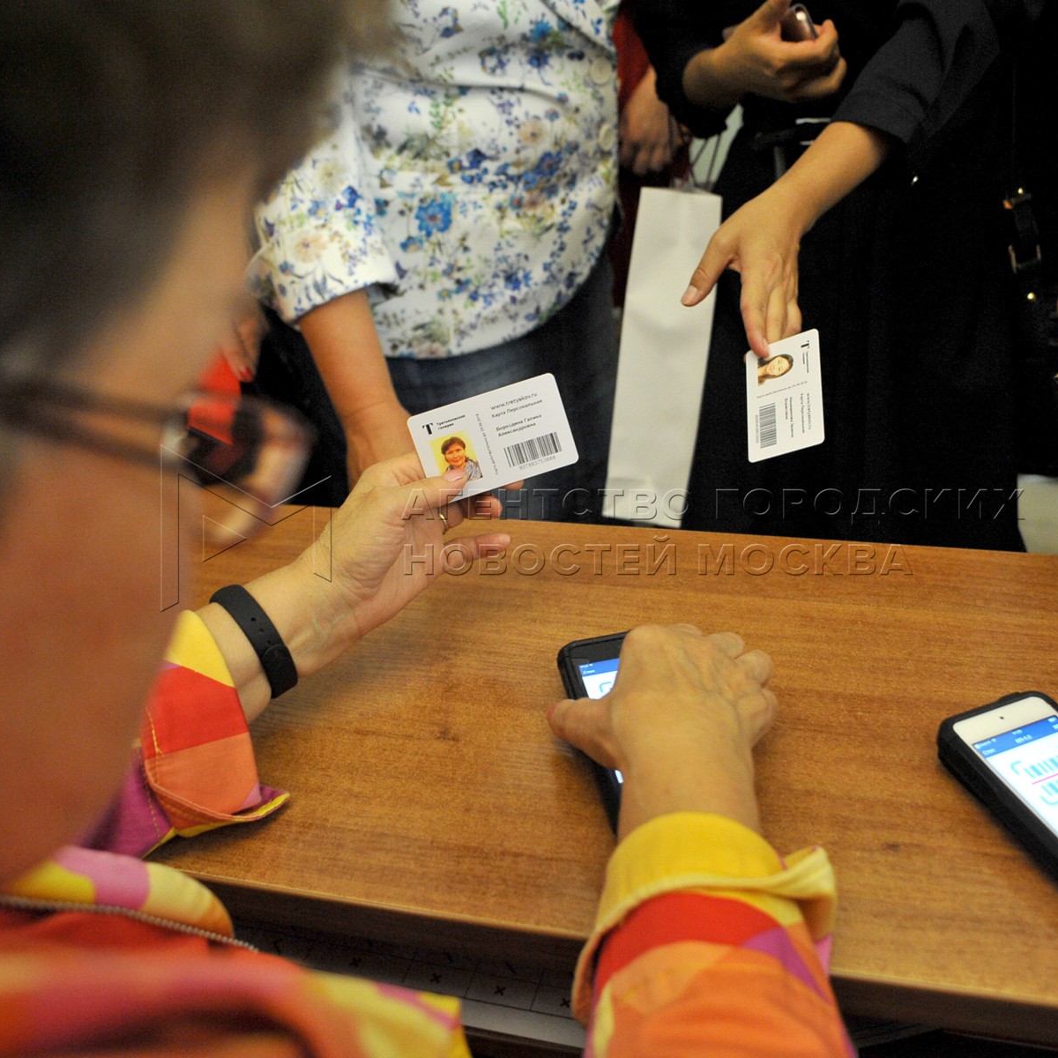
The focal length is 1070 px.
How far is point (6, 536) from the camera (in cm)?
20.8
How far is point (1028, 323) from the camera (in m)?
0.647
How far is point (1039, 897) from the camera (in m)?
0.341
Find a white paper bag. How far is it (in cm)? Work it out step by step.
Location: (661, 360)
Edges: (645, 521), (677, 191)
Size in pixels = sqrt((677 - 645)^2 + (521 - 191)^2) = 332 px
True size: about 26.7 cm
Depth = focal length * true size / size in pixels = 1070 * 26.7 / 332 = 86.1 cm
